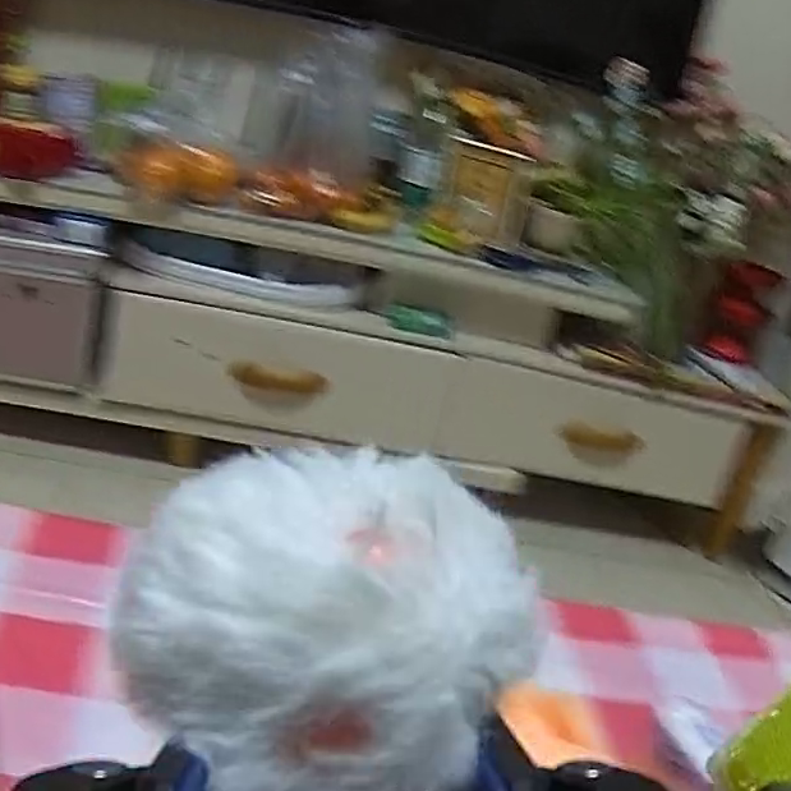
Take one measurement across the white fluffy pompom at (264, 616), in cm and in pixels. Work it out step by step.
True size ~ 5.4 cm
Opposite edges: (137, 542), (476, 739)
Size in the image = sqrt((476 - 137)**2 + (739 - 542)**2) = 392 px
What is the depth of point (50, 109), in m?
1.314
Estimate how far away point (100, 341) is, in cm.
136.2
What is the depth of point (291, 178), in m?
1.294
